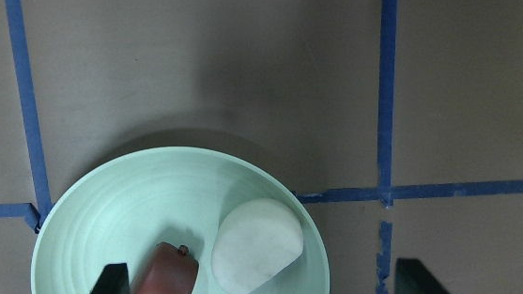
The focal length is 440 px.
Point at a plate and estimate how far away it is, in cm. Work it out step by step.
Position in the image: (171, 194)
Edge pixels: (36, 243), (322, 243)
Size in pixels = 322 - 36 = 286 px
Real size: about 18.8 cm
Depth = focal length * real size / size in pixels = 440 * 18.8 / 286 = 28.9 cm
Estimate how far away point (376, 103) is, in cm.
29.3
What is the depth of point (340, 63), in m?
0.29
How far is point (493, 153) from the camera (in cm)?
30.2
